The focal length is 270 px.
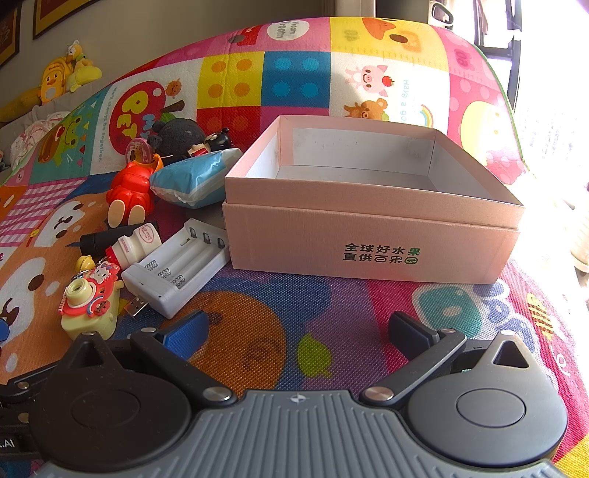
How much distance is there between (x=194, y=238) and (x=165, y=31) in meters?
1.28

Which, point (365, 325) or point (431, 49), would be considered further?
point (431, 49)

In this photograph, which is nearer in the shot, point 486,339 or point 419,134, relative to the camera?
point 486,339

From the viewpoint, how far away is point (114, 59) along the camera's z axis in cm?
86.5

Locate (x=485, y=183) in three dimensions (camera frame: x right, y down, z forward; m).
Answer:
(0.155, -0.053, 0.184)

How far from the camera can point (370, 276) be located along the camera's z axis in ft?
0.59

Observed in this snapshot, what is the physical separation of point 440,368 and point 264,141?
222 millimetres

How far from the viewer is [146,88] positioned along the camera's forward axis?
0.34 m

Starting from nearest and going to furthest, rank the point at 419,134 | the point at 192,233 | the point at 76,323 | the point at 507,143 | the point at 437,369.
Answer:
the point at 437,369, the point at 76,323, the point at 192,233, the point at 419,134, the point at 507,143

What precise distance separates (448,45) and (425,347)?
0.51 metres

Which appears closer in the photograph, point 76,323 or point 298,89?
point 76,323

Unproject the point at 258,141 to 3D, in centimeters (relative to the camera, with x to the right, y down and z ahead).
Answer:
(-3.2, -8.6, 20.9)

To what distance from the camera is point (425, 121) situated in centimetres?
36.7

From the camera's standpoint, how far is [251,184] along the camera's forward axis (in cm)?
15.3

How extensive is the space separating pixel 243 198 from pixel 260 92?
10.90 inches

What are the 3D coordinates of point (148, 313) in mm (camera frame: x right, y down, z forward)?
(-97, 42, 155)

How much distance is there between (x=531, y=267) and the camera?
197 mm

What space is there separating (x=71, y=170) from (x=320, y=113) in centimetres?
44.0

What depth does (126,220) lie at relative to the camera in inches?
8.16

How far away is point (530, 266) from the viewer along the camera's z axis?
19.9 centimetres

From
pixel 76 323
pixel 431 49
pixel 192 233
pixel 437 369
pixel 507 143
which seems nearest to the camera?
pixel 437 369

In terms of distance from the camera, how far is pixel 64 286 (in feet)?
0.55

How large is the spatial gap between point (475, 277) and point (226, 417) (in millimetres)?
188
